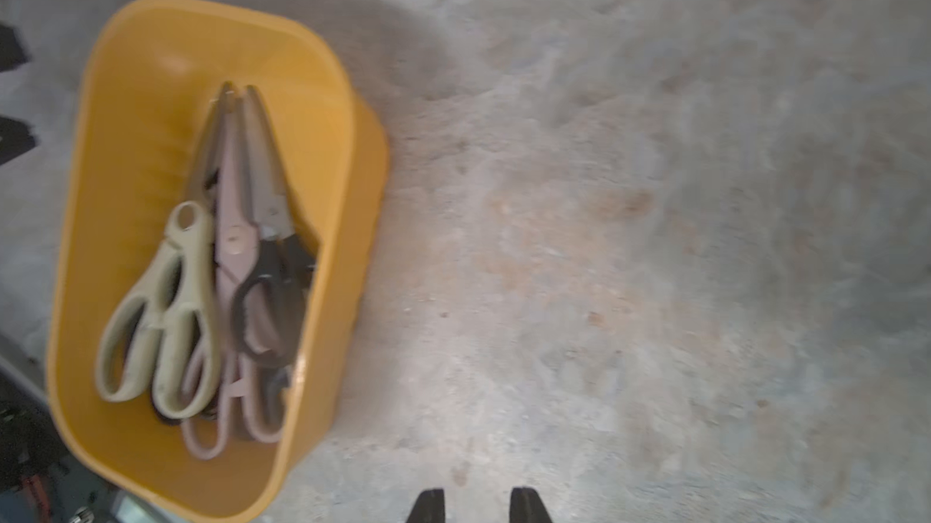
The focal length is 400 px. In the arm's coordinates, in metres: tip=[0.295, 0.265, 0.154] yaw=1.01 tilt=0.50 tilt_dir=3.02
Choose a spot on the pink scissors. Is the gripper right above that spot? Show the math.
Pink scissors: at (248, 378)
Where the gripper would land: (538, 359)
Offset right in the picture: about -0.170 m
Offset up in the picture: about -0.013 m
Picture right, in the arm's axes = (cos(yaw), sin(yaw)) = (cos(1.01), sin(1.01)) = (0.532, 0.847)
Picture up, in the arm's axes = (-sin(yaw), cos(yaw)) = (-0.847, 0.532)
Move = offset right * picture right + offset up * picture up = -0.170 * (0.532, 0.847) + (-0.013) * (-0.847, 0.532) = (-0.079, -0.151) m
Goal = tip + move = (0.295, 0.265) + (-0.079, -0.151) = (0.216, 0.114) m
Distance to move = sqrt((-0.079)^2 + (-0.151)^2) = 0.170 m
Lined up (within 0.02 m)? 0.170 >= 0.02, so no
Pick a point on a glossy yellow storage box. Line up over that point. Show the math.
Glossy yellow storage box: at (173, 45)
Where the gripper would land: (538, 359)
Offset right in the picture: about -0.203 m
Offset up in the picture: about 0.168 m
Picture right, in the arm's axes = (cos(yaw), sin(yaw)) = (cos(1.01), sin(1.01)) = (0.532, 0.847)
Picture up, in the arm's axes = (-sin(yaw), cos(yaw)) = (-0.847, 0.532)
Move = offset right * picture right + offset up * picture up = -0.203 * (0.532, 0.847) + 0.168 * (-0.847, 0.532) = (-0.250, -0.083) m
Goal = tip + move = (0.295, 0.265) + (-0.250, -0.083) = (0.045, 0.182) m
Distance to move = sqrt((-0.250)^2 + (-0.083)^2) = 0.263 m
Lined up before moving (within 0.02 m)? 0.263 >= 0.02, so no
